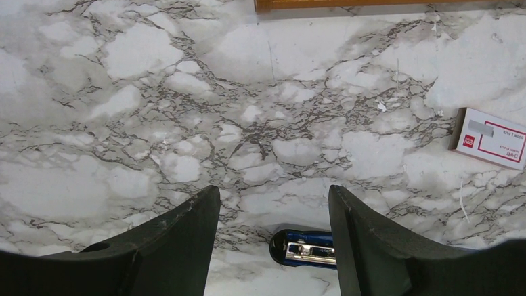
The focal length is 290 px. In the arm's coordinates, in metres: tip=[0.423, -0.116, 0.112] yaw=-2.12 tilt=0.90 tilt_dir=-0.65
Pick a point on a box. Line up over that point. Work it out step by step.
Box: pixel (491, 139)
Spot straight below the gripper: (265, 180)
Gap right in the picture ≈ 0.196 m
Gap up in the picture ≈ 0.034 m
Picture right, in the arm's axes = (cos(yaw), sin(yaw)) = (cos(-2.12), sin(-2.12)) = (-0.522, -0.853)
Picture up, in the arm's axes = (-sin(yaw), cos(yaw)) = (0.853, -0.522)
Move = gap right * picture right + gap up * picture up = 0.196 * (-0.522, -0.853) + 0.034 * (0.853, -0.522) = (-0.073, -0.185) m
New position = tip + move = (0.423, -0.116) + (-0.073, -0.185) = (0.350, -0.301) m
Distance to move = sqrt((-0.073)^2 + (-0.185)^2) = 0.199 m
Lined up before moving (within 0.02 m)? 0.199 >= 0.02, so no
